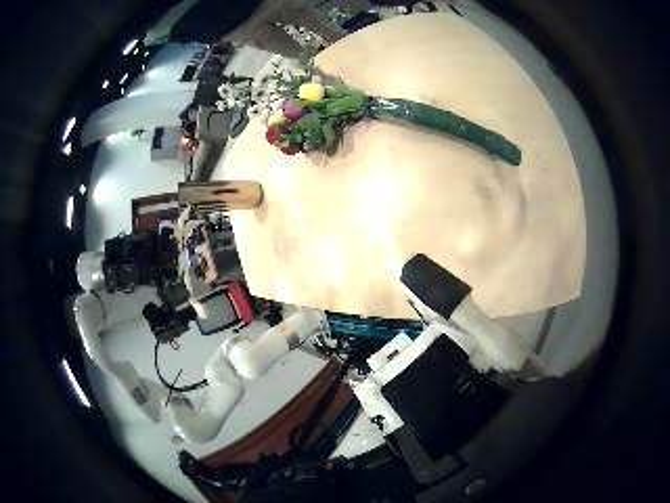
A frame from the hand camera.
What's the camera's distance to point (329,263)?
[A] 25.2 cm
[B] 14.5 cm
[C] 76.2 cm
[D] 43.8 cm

[D] 43.8 cm

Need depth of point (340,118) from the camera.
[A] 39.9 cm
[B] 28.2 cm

[B] 28.2 cm

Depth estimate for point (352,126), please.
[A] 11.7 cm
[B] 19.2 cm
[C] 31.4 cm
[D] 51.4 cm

[C] 31.4 cm

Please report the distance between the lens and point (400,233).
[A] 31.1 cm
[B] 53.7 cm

[A] 31.1 cm

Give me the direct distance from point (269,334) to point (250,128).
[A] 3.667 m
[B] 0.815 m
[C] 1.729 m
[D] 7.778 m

[B] 0.815 m

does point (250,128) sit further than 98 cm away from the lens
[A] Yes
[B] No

[B] No

